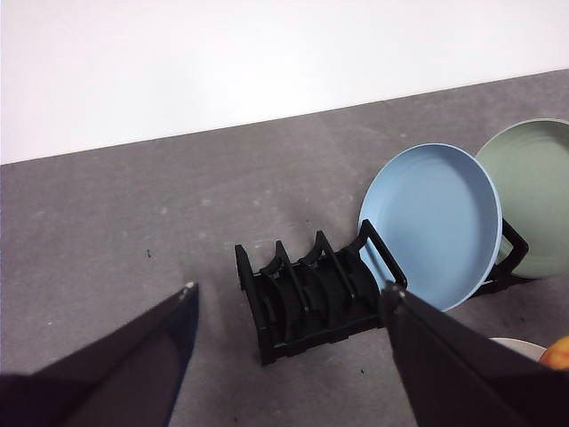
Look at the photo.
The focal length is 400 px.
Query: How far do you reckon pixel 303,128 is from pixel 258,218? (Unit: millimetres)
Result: 267
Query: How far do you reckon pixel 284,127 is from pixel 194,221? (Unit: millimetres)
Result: 301
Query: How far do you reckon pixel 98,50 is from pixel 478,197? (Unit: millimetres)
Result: 603
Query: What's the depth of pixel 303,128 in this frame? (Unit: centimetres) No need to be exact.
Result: 82
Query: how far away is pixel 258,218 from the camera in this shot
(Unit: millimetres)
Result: 634
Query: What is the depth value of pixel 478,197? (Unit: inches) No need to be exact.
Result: 17
